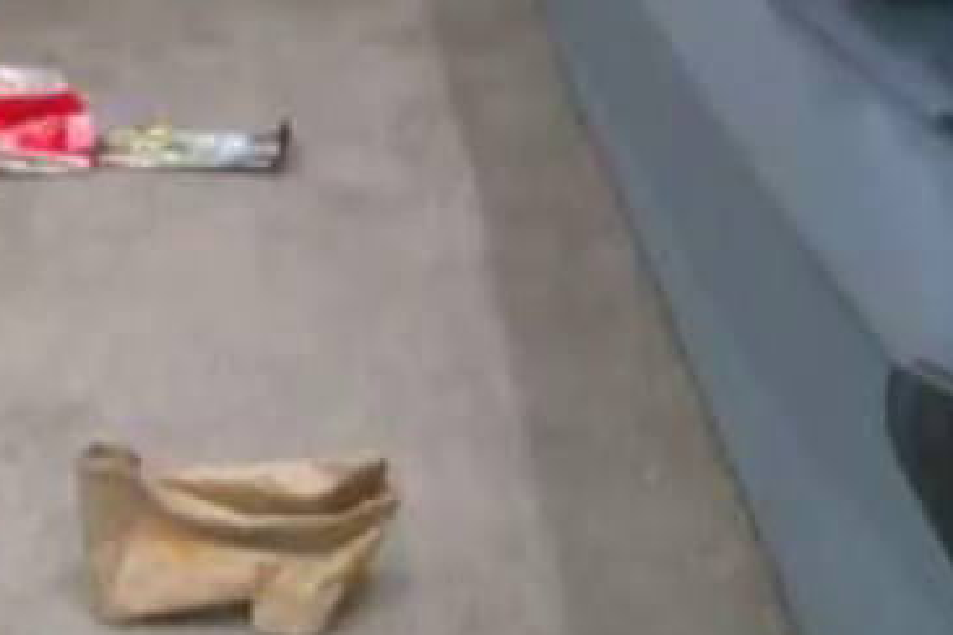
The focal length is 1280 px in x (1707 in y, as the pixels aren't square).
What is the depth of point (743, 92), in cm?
67.1
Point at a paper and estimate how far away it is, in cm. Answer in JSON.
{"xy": [233, 540], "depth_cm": 72.0}
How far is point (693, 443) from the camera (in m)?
0.840
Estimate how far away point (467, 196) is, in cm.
116.3
